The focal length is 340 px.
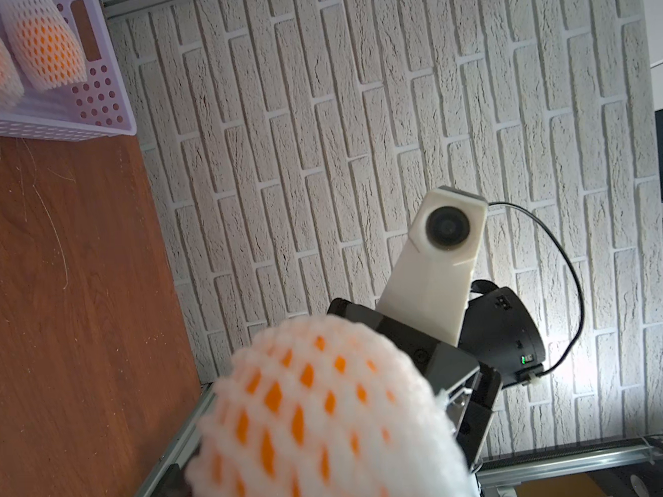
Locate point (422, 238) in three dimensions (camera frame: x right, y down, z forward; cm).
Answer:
(5.2, -0.5, 19.7)

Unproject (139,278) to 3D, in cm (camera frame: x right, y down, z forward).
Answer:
(-30.5, 4.6, 52.2)

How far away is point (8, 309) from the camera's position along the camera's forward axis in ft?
1.020

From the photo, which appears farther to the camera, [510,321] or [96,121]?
[96,121]

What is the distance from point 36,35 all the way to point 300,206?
42.7 cm

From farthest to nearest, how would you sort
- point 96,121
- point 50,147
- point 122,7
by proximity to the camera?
1. point 122,7
2. point 96,121
3. point 50,147

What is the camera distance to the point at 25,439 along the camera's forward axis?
11.92 inches

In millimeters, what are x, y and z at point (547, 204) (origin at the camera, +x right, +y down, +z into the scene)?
(406, -77, 659)

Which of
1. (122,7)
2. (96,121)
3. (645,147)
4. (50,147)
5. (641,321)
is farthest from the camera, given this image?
(641,321)

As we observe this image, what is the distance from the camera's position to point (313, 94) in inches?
24.95

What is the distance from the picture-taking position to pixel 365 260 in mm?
679

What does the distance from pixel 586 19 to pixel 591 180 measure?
0.261 metres

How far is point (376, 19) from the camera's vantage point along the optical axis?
615 millimetres

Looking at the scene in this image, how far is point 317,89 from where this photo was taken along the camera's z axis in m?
0.633

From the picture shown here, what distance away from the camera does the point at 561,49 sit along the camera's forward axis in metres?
0.619

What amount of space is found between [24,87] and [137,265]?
0.252 meters

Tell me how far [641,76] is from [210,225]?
2.707 feet

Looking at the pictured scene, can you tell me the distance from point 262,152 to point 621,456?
924 mm

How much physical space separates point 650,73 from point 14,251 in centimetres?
97.1

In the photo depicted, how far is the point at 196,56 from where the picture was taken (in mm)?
626

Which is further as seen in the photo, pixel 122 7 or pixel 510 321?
pixel 122 7

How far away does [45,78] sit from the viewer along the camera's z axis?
37.4cm
